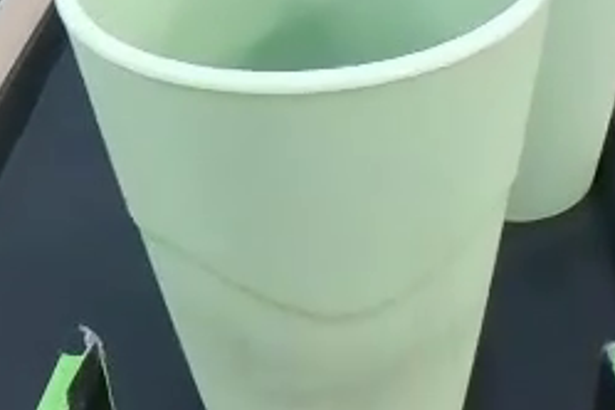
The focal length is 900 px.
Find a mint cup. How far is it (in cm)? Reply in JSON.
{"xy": [307, 30], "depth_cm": 20.7}
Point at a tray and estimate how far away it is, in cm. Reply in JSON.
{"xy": [25, 258], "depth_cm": 31.6}
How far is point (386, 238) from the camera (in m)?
0.145
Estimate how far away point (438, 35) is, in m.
0.194
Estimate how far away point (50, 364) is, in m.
0.277
